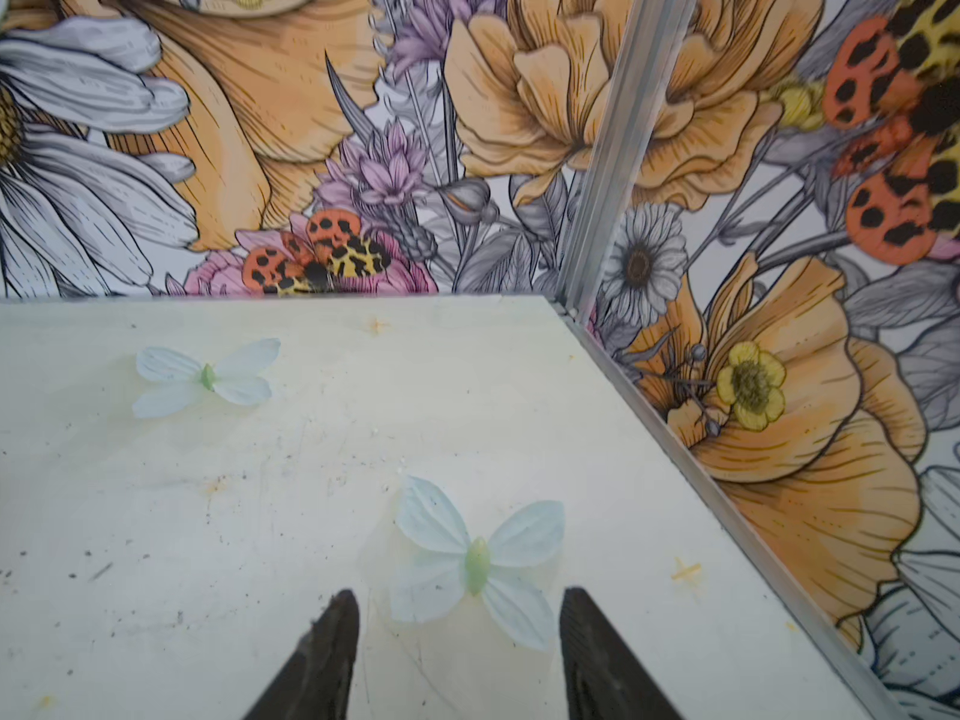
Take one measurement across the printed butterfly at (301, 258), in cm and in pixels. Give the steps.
Actual size ≈ 13.4 cm
Opposite edges: (242, 278), (364, 237)
Size in pixels = √((364 - 242)² + (278 - 237)²) = 129 px
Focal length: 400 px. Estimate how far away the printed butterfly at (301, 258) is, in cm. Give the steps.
Distance from the camera = focal length · actual size / size in pixels = 400 · 13.4 / 129 = 41.6 cm
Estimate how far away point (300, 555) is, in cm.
21.7
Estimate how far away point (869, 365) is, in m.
0.24
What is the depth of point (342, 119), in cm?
36.4
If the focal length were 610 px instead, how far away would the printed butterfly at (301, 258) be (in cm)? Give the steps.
Distance from the camera = focal length · actual size / size in pixels = 610 · 13.4 / 129 = 63.4 cm
